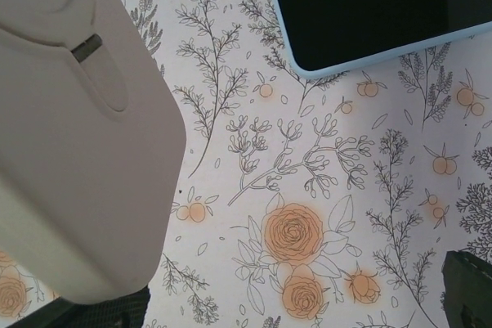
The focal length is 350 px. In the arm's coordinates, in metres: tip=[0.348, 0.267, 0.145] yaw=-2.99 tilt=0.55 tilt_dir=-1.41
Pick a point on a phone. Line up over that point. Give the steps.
Phone: at (373, 6)
Going straight down, the gripper lands at: (303, 225)
Offset right in the image ≈ 0.046 m
Offset up in the image ≈ 0.140 m
Image right, in the arm's axes = (cos(yaw), sin(yaw)) = (cos(-2.99), sin(-2.99)) = (-0.989, -0.151)
Image up, in the arm's axes = (-sin(yaw), cos(yaw)) = (0.151, -0.989)
Move = offset right * image right + offset up * image up = 0.046 * (-0.989, -0.151) + 0.140 * (0.151, -0.989) = (-0.024, -0.145) m
Target = tip + move = (0.348, 0.267) + (-0.024, -0.145) = (0.324, 0.122) m
Distance to move = sqrt((-0.024)^2 + (-0.145)^2) = 0.147 m
Lined up before moving (within 0.02 m)? 0.147 >= 0.02, so no
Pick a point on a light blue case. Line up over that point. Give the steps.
Light blue case: at (387, 55)
Going straight down, the gripper lands at: (303, 225)
Offset right in the image ≈ 0.055 m
Offset up in the image ≈ 0.108 m
Image right, in the arm's axes = (cos(yaw), sin(yaw)) = (cos(-2.99), sin(-2.99)) = (-0.989, -0.151)
Image up, in the arm's axes = (-sin(yaw), cos(yaw)) = (0.151, -0.989)
Move = offset right * image right + offset up * image up = 0.055 * (-0.989, -0.151) + 0.108 * (0.151, -0.989) = (-0.038, -0.115) m
Target = tip + move = (0.348, 0.267) + (-0.038, -0.115) = (0.310, 0.152) m
Distance to move = sqrt((-0.038)^2 + (-0.115)^2) = 0.121 m
Lined up before moving (within 0.02 m)? 0.121 >= 0.02, so no
